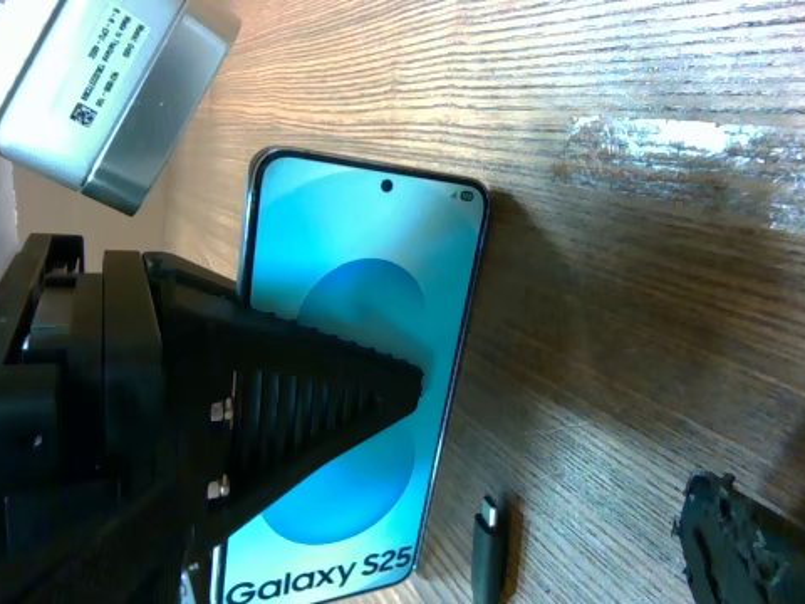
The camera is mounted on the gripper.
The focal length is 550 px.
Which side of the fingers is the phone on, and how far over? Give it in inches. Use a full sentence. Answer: The left-right offset of the phone with respect to the end effector is 0.8 inches to the left.
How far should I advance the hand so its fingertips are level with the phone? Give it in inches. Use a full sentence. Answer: In the gripper's forward direction, the gap from the tips to the phone measures 2.5 inches.
